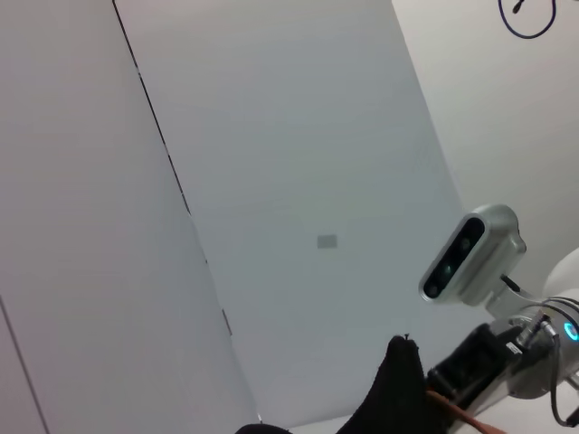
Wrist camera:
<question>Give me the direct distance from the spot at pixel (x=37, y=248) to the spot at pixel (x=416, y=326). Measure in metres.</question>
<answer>approximately 0.551 metres</answer>
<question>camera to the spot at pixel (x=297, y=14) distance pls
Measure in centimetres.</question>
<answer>approximately 83.6 centimetres</answer>
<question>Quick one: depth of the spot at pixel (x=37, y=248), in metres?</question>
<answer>approximately 0.578 metres</answer>
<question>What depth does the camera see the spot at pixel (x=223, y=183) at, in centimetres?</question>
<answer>approximately 89.2 centimetres</answer>
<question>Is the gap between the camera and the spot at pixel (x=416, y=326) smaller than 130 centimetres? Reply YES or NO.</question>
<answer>YES</answer>
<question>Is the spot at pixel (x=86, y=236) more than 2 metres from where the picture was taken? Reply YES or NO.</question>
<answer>NO</answer>
